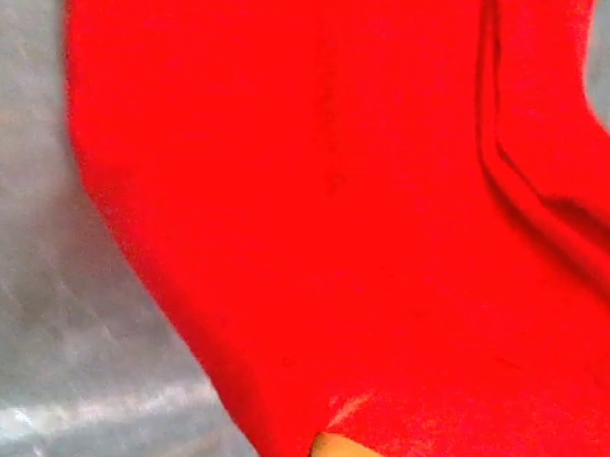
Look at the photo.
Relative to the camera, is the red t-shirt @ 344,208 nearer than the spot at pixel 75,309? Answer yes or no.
no
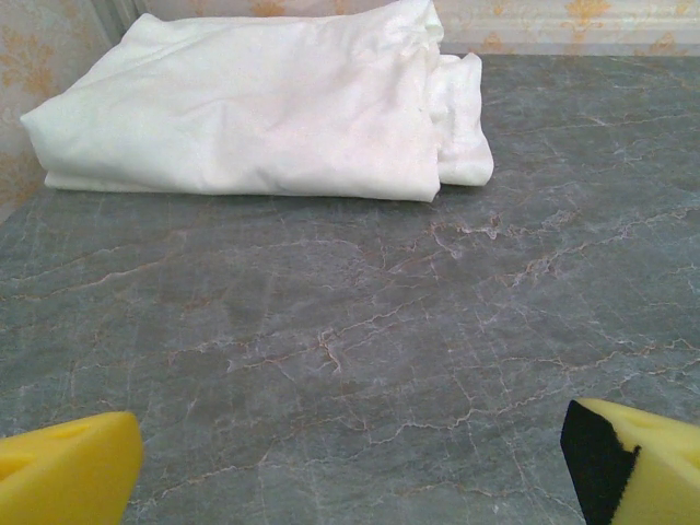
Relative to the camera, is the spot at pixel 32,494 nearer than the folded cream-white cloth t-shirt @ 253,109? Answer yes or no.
yes
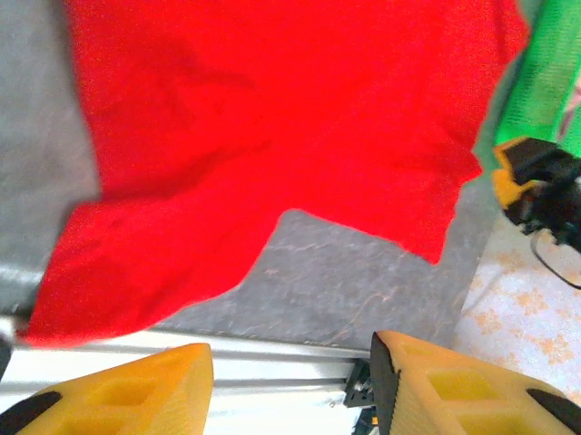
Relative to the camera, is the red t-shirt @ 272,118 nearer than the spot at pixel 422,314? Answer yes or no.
yes
